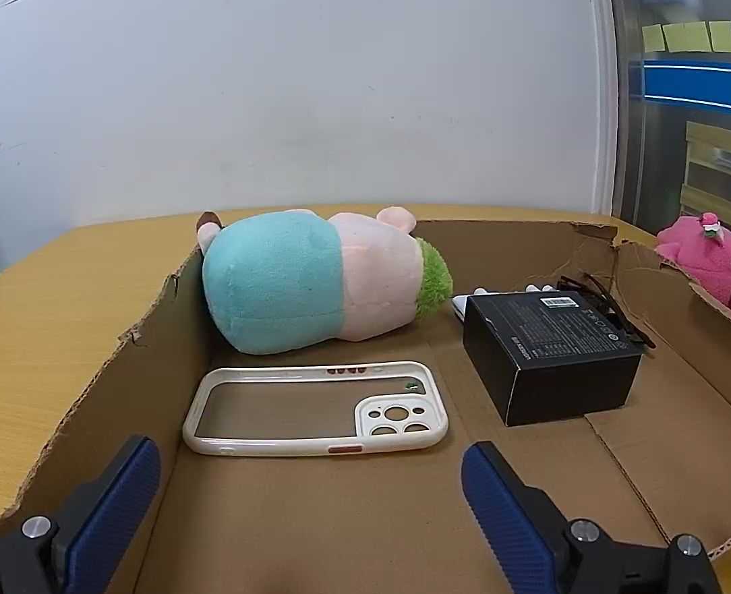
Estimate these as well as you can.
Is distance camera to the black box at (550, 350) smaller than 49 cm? yes
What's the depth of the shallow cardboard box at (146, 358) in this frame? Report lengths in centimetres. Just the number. 18.1
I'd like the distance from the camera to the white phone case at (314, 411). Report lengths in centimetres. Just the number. 24.7
